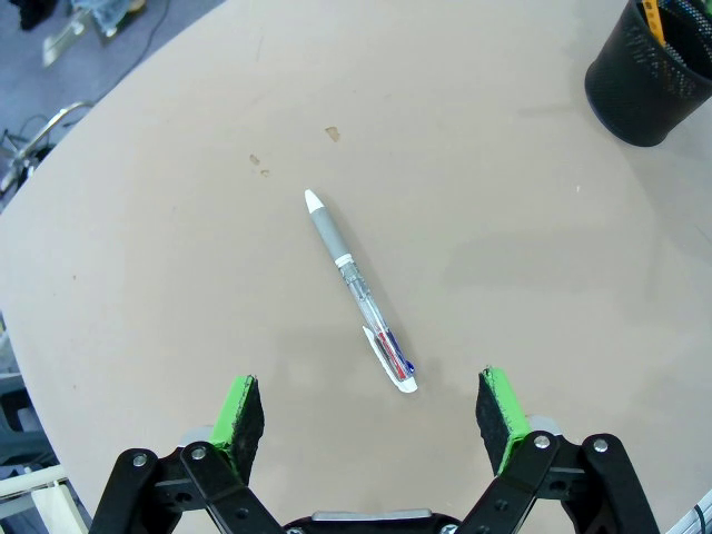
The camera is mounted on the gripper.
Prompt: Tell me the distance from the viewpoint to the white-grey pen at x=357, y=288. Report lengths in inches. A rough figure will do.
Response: ~10 inches

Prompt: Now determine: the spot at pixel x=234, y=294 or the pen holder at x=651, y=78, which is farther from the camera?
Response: The spot at pixel x=234, y=294

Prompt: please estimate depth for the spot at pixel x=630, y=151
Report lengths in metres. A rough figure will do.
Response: ~0.23 metres

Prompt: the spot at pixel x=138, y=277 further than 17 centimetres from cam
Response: Yes

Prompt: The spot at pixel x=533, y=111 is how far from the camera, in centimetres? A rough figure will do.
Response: ~25 centimetres

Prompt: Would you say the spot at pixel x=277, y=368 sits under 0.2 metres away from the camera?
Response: No

